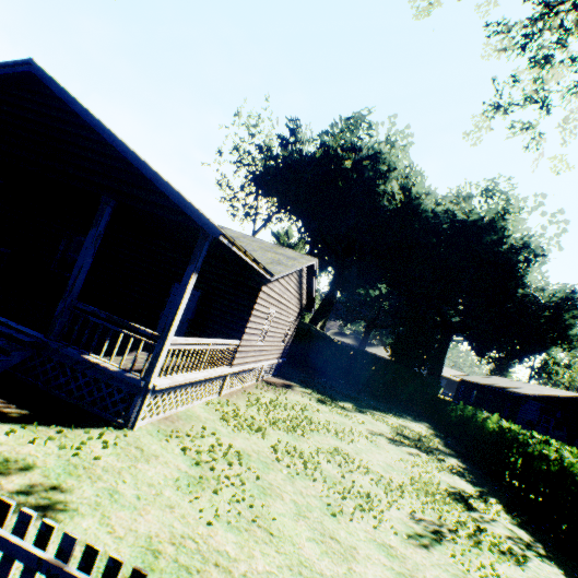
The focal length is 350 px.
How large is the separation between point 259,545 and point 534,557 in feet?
24.9

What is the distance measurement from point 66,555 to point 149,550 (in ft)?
7.37

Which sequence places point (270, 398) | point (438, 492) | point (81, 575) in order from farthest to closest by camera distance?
point (270, 398), point (438, 492), point (81, 575)

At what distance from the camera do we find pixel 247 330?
12576 mm

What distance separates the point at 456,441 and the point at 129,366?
20.0 m

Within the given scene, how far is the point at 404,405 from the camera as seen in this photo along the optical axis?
29558 millimetres

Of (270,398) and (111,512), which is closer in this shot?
(111,512)

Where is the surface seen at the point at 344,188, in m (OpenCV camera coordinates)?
(6.84, -11.97, 42.59)

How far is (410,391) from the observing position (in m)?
28.0

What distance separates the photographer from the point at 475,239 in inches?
1479

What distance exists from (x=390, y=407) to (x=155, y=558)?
2398cm

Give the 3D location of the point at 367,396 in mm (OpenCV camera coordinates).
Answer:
(6324, 8557, 27000)

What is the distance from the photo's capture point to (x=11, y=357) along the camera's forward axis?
757cm

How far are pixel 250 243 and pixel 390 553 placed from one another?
1285 cm

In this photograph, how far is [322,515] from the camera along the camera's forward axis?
6.53 meters

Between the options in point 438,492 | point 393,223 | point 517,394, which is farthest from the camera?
point 393,223

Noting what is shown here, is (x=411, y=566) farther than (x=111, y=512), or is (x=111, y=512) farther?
(x=411, y=566)

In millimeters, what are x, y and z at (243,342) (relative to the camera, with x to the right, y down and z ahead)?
(-1609, 1946, 12563)

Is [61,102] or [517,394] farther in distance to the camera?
[517,394]

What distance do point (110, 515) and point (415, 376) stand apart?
2683 centimetres

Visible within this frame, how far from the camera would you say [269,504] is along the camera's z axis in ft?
20.6

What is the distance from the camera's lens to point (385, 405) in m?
25.0

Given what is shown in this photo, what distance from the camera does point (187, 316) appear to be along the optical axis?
42.2ft
